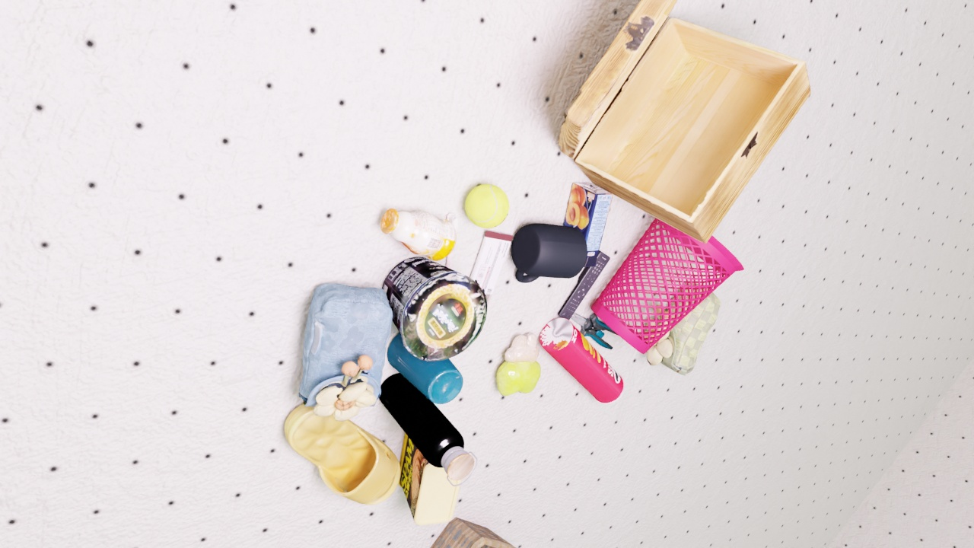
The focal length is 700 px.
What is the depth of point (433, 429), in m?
1.000
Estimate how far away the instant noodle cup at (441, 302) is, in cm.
101.0
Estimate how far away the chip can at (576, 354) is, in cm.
129.0
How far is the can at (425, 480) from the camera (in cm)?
115.1
